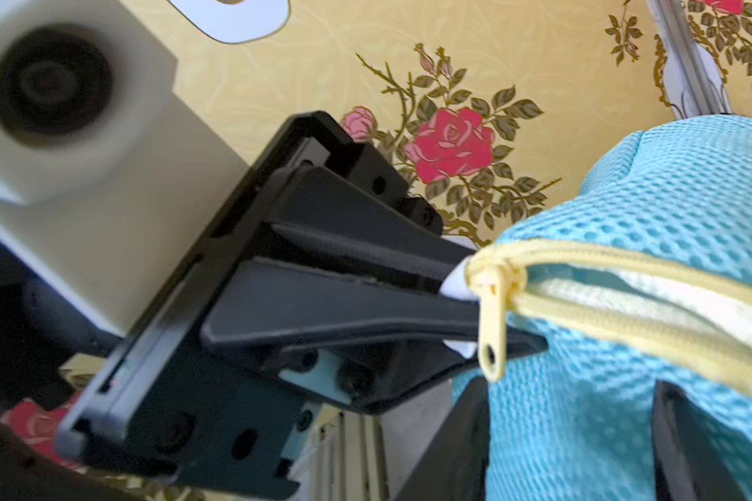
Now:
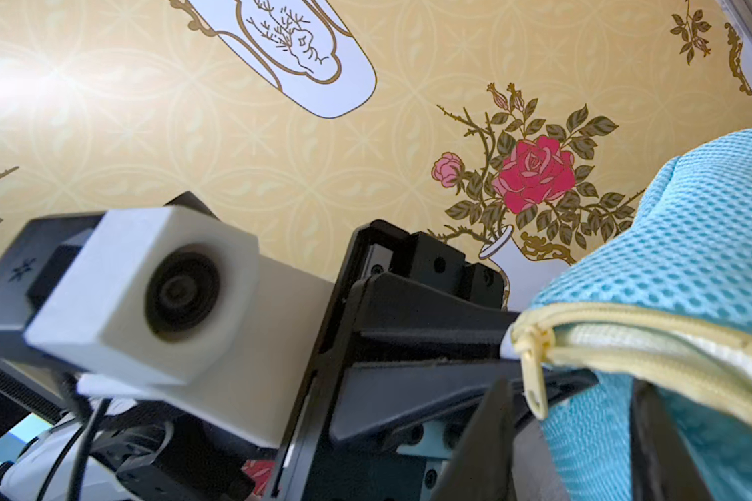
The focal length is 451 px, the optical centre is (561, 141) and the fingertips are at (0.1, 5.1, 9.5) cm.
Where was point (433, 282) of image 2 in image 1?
[373, 195]
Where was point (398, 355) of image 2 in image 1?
[313, 263]
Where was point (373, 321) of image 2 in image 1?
[293, 215]
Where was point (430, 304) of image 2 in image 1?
[368, 213]
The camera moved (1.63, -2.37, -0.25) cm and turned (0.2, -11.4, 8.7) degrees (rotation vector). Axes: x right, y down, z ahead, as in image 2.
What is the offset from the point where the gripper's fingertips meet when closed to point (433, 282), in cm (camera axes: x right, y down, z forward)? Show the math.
In image 1: (373, 195)
Lens distortion: small, but non-square pixels can throw off triangulation
Estimated depth ~ 19.6 cm
Right of the camera ~ -5.6 cm
Down from the camera ~ 5.7 cm
From the fingertips = (right, down, depth) - fingertips = (-5.6, 5.7, 19.6) - (0.1, 5.1, 9.5) = (-5.7, 0.6, 10.1) cm
Between the fingers? no
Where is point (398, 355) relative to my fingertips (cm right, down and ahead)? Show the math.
In image 1: (313, 263)
Lens distortion: small, but non-square pixels can throw off triangulation
Estimated depth ~ 15.7 cm
Right of the camera ~ -5.7 cm
Down from the camera ~ 6.9 cm
From the fingertips = (right, down, depth) - fingertips = (-5.7, 6.9, 15.7) - (0.1, 5.1, 9.5) = (-5.8, 1.8, 6.2) cm
Between the fingers? no
